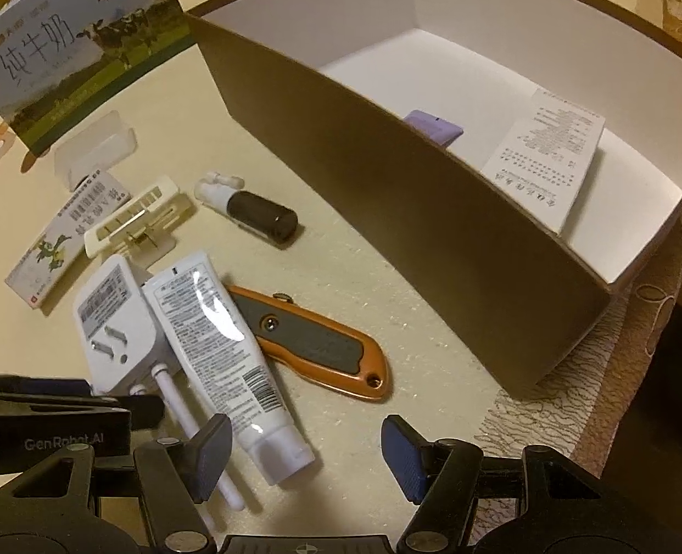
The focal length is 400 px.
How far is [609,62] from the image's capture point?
0.24 m

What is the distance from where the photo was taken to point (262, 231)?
0.26m

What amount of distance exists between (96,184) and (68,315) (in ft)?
0.36

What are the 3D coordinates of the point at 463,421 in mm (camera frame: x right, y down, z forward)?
(65, 73, 197)

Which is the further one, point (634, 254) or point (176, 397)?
point (634, 254)

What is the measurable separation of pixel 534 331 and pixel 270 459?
0.439 ft

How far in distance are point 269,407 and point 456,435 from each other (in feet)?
0.32

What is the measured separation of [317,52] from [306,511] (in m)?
0.39

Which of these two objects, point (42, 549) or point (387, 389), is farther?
point (387, 389)

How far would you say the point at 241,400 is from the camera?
0.19m

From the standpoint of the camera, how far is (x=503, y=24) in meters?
0.31

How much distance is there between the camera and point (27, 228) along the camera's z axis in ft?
1.13

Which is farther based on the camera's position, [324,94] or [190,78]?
[190,78]

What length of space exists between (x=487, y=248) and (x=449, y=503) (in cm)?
9.9

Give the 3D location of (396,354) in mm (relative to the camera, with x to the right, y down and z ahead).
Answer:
(31, 42, 223)

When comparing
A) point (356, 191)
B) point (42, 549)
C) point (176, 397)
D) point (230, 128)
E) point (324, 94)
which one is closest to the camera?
point (42, 549)

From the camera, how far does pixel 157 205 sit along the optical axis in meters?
0.28

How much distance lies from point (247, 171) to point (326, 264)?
0.383ft

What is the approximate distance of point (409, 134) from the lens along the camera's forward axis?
5.58 inches

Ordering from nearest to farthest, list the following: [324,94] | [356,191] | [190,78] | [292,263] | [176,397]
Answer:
[324,94]
[176,397]
[356,191]
[292,263]
[190,78]

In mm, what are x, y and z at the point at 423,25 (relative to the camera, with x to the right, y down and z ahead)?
(98, -286, 396)

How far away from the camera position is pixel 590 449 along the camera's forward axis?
0.584ft

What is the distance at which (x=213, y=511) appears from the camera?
0.616 ft
